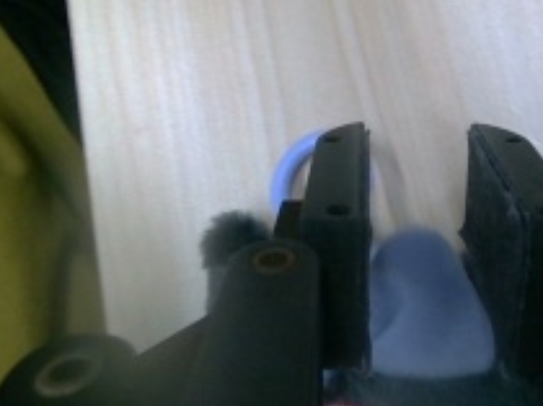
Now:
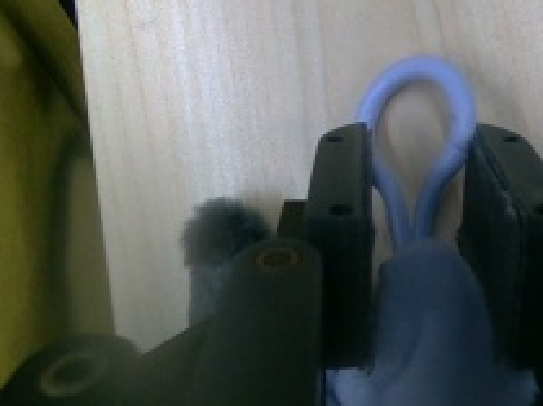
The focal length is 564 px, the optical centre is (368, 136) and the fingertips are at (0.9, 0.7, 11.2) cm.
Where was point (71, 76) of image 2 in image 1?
[70, 183]
